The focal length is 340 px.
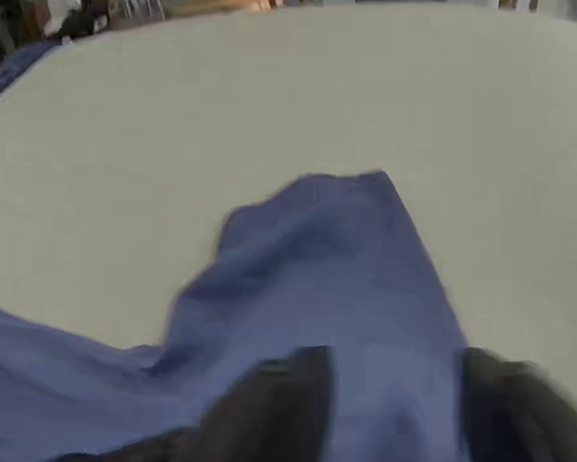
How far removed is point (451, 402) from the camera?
0.159 meters

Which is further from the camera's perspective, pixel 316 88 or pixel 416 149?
pixel 316 88

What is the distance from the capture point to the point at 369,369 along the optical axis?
183mm

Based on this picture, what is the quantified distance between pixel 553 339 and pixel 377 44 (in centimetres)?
48.1

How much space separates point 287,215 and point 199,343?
109 millimetres

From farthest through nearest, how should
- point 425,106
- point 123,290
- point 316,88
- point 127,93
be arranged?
point 127,93
point 316,88
point 425,106
point 123,290

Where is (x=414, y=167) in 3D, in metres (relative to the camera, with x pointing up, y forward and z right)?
(0.057, 0.290, 0.112)

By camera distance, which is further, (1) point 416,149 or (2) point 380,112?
(2) point 380,112

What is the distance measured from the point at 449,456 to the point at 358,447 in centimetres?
4.8

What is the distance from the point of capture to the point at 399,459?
0.494 ft

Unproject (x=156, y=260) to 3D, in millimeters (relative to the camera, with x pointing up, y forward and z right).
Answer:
(-25, 277, -110)

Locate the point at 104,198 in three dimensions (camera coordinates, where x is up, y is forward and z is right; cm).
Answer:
(2.9, 34.1, -19.8)

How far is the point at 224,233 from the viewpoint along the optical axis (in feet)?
0.876

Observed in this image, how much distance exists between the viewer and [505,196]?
250mm

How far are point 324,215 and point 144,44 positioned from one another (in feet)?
2.237

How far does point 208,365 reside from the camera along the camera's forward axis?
0.206m

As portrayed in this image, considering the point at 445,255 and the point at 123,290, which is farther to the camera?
the point at 123,290

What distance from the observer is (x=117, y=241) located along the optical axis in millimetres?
300

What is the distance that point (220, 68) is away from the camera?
1.612 ft

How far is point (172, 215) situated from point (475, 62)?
17.56 inches

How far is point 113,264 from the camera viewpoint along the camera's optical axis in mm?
284

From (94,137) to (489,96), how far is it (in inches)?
20.53

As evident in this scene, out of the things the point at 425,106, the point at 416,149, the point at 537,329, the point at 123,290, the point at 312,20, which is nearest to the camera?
the point at 537,329
